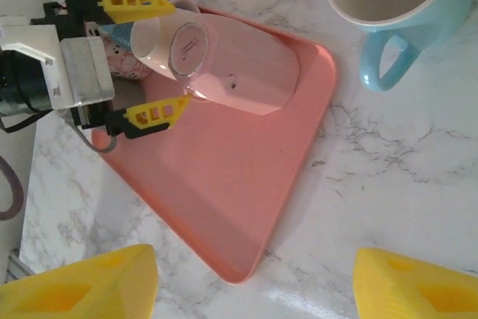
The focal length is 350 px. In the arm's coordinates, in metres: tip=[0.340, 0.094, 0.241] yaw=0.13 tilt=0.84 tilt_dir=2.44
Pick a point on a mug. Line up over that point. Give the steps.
Mug: at (236, 67)
Spot straight below the gripper: (429, 210)
Offset right in the picture: about -0.125 m
Offset up in the picture: about 0.117 m
Picture right, in the arm's axes = (cos(yaw), sin(yaw)) = (cos(0.13), sin(0.13)) = (0.992, 0.130)
Picture up, in the arm's axes = (-sin(yaw), cos(yaw)) = (-0.130, 0.992)
Move = offset right * picture right + offset up * picture up = -0.125 * (0.992, 0.130) + 0.117 * (-0.130, 0.992) = (-0.139, 0.100) m
Goal = tip + move = (0.340, 0.094) + (-0.139, 0.100) = (0.201, 0.194) m
Length of the move = sqrt((-0.139)^2 + 0.100^2) = 0.171 m
Lined up already (within 0.02 m)? 0.171 >= 0.02, so no
